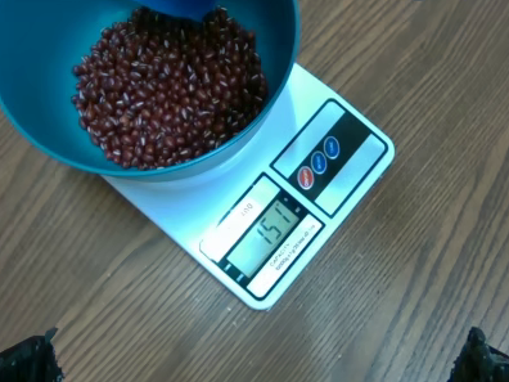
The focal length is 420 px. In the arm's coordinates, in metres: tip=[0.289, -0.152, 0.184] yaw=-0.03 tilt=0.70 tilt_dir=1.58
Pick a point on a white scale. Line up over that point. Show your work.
White scale: pixel (345, 142)
Going straight down, the gripper lands at: (268, 333)
Offset right in the picture: about 0.053 m
Offset up in the picture: about 0.130 m
Picture right, in the arm's axes = (cos(yaw), sin(yaw)) = (cos(-0.03), sin(-0.03)) = (1.000, -0.030)
Picture up, in the arm's axes = (-sin(yaw), cos(yaw)) = (0.030, 1.000)
Move = offset right * picture right + offset up * picture up = 0.053 * (1.000, -0.030) + 0.130 * (0.030, 1.000) = (0.057, 0.128) m
New position = tip + move = (0.289, -0.152) + (0.057, 0.128) = (0.346, -0.024) m
Distance to move = sqrt(0.057^2 + 0.128^2) = 0.140 m
Already lined up (within 0.02 m)? 0.140 >= 0.02, so no
